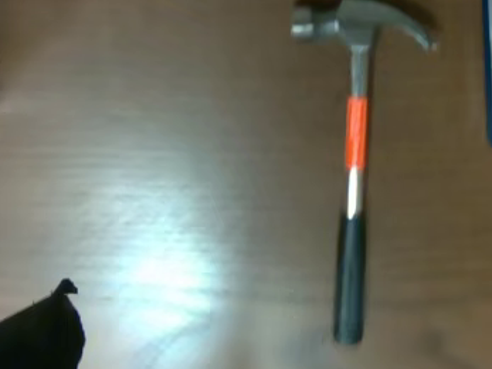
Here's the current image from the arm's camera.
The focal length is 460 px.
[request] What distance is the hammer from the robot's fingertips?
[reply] Around 0.144 m.
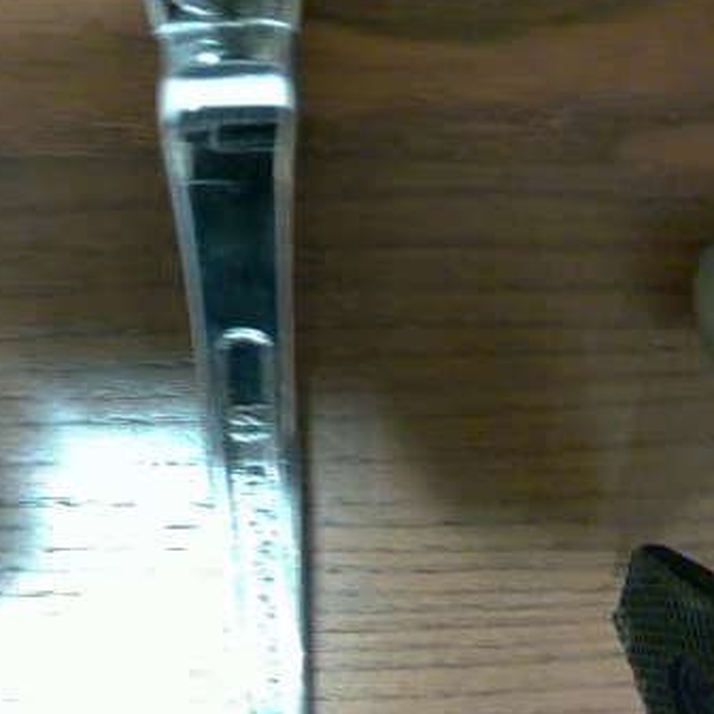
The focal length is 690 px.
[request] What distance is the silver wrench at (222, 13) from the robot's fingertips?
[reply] Around 0.073 m.
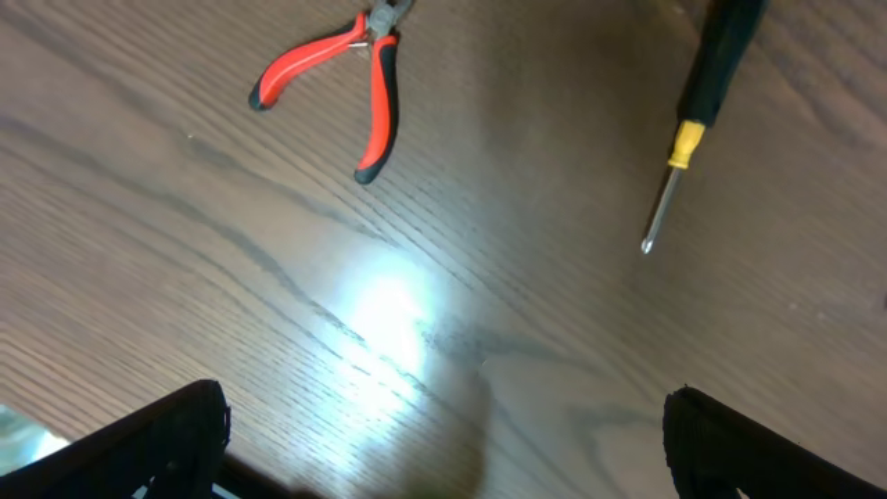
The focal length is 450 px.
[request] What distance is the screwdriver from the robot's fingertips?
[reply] Around 0.220 m.
